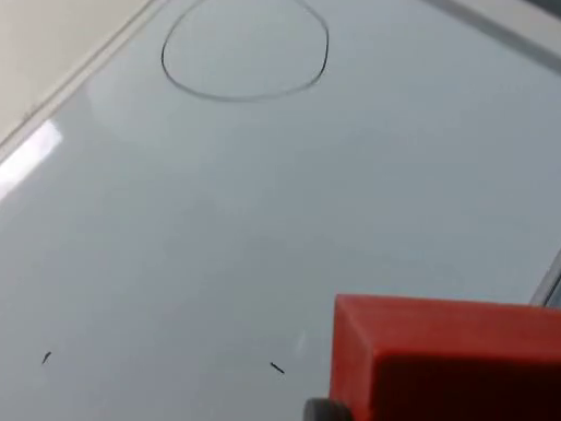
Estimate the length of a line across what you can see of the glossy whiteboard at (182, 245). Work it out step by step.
Real span ≈ 27.3 cm
Opposite edges: (56, 114), (323, 392)
Apparent span = √((323 − 56)² + (392 − 114)²) = 385 px
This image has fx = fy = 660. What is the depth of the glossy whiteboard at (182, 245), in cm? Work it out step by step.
Distance = focal length × real span / apparent span = 660 × 27.3 / 385 = 46.8 cm
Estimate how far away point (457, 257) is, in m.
0.451
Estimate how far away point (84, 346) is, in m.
0.424
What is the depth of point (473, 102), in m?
0.496
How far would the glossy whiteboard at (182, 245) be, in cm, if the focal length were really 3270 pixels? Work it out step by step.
Distance = focal length × real span / apparent span = 3270 × 27.3 / 385 = 231.9 cm
